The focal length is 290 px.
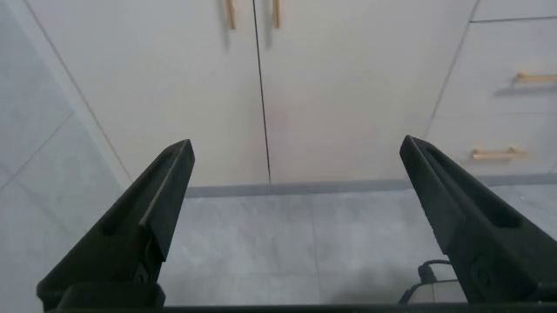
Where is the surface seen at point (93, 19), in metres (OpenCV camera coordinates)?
(-0.323, -0.249, 0.494)

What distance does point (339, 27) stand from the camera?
0.513 m

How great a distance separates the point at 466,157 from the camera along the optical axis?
0.770 metres

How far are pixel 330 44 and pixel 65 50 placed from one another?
50.4 cm

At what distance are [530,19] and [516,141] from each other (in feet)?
1.132

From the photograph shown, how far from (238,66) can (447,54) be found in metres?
0.420

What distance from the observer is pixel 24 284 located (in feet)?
1.581

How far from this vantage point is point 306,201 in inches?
36.09

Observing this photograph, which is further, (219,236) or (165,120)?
(219,236)

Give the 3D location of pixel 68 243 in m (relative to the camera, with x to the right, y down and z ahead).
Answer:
(-0.436, 0.176, 0.587)

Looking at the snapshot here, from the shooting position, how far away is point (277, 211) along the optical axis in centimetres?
89.2

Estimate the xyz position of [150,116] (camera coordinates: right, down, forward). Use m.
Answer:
(-0.288, -0.099, 0.644)

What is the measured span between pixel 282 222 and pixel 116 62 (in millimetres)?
594

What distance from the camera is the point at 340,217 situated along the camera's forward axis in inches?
33.97

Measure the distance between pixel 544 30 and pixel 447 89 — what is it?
18.3cm

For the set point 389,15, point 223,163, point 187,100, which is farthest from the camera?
point 223,163

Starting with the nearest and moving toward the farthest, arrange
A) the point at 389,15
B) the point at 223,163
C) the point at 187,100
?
1. the point at 389,15
2. the point at 187,100
3. the point at 223,163

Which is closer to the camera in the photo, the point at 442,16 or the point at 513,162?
the point at 442,16

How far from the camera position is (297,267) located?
748mm

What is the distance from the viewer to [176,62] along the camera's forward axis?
553 mm

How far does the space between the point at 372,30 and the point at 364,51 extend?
41 millimetres

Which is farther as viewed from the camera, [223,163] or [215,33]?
[223,163]

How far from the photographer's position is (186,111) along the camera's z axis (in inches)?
25.08
